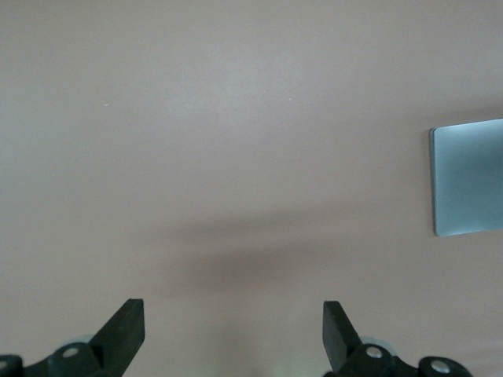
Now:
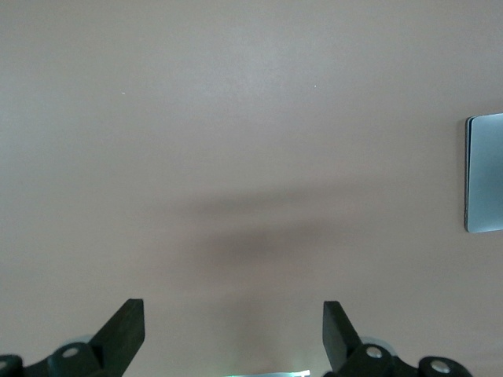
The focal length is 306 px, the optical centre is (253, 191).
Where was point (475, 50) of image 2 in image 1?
[434, 68]
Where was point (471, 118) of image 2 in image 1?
[433, 130]
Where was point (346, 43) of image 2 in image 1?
[317, 60]
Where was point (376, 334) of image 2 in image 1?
hidden
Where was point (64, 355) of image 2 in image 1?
on the gripper
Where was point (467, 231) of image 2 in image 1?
[436, 236]
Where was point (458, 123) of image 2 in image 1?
[422, 134]
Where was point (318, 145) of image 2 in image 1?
[294, 154]
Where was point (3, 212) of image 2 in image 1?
out of view
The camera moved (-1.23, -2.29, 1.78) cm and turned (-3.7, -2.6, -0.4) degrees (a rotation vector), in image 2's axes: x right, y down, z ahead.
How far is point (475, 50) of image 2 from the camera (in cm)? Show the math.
Match in image 1: (434, 68)
Lens distortion: small
With the camera's turn undone = (434, 68) rotated by (3.7, 2.6, 0.4) degrees = (460, 42)
Disparity in x = 460 - 475 = -15 px
Pixels from centre = 460 - 253 = 207 px
Depth = (focal length × move right - pixels from centre × move ahead) / disparity = (306 × (-1.23) - 207 × 1.78) / (-15) = (-376.38 - 368.46) / (-15) = -744.84 / (-15) = 49.7 cm
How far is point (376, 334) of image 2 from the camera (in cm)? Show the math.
Match in image 1: hidden, so can't triangulate
Depth ≈ 60.7 cm
